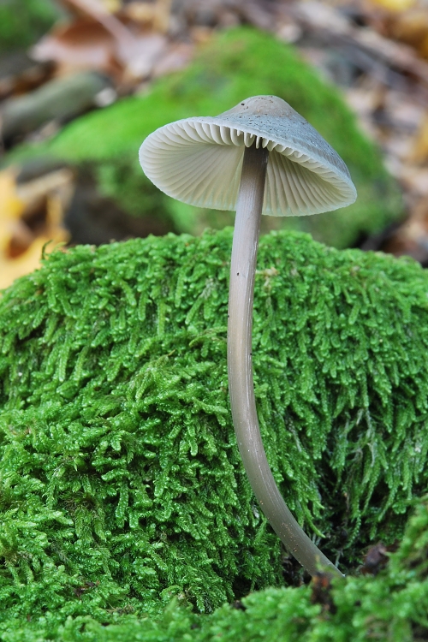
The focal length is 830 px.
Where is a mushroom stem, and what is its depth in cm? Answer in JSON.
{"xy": [245, 367], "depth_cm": 13.6}
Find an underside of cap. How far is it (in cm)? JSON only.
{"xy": [220, 157], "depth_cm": 15.6}
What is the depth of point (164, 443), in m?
0.144
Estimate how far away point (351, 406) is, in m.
0.158
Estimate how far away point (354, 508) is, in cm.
15.5
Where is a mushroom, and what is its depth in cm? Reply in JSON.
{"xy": [252, 185], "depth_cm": 13.7}
